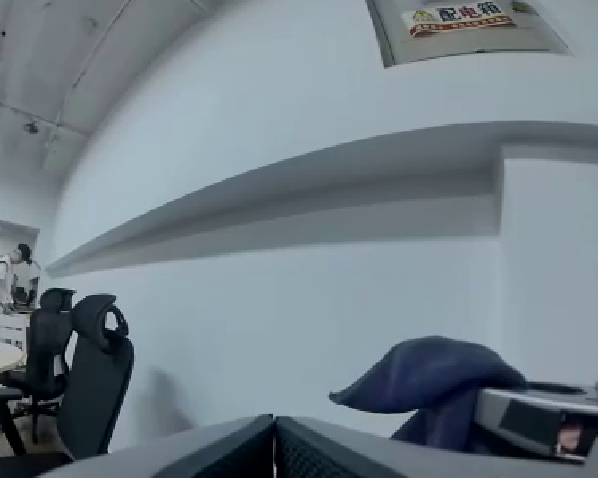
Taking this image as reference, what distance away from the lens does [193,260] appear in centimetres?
91.1

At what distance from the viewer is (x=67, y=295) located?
139.5 centimetres

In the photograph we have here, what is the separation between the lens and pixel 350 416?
1.558ft

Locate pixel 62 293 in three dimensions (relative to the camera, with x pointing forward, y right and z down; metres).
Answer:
(1.354, -1.848, 0.329)

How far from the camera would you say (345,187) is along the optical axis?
2.180 ft

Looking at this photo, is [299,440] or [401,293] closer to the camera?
[299,440]

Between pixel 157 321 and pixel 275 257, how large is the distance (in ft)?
2.297

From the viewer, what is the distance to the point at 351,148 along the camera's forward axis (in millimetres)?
512

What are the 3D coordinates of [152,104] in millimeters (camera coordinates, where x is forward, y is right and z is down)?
(1318, -873, -888)

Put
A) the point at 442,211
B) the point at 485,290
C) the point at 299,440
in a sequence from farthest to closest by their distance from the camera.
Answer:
the point at 442,211 → the point at 485,290 → the point at 299,440

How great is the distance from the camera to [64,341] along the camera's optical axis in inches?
52.45

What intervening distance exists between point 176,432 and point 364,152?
120.0 cm

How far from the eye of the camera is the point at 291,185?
2.247ft

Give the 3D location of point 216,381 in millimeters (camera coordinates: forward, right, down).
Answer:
(691, -281, 480)

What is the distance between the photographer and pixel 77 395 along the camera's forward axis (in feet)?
1.788

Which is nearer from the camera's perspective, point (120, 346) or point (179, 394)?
point (120, 346)

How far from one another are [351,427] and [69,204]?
3.528 m

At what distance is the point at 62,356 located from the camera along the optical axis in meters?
1.293

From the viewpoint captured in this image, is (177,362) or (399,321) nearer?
(399,321)

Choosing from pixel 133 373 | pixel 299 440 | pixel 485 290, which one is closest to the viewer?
pixel 299 440

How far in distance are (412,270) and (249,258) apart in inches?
18.85

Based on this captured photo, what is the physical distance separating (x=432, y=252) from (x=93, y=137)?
3.692 m

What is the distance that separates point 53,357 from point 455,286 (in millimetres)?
2497
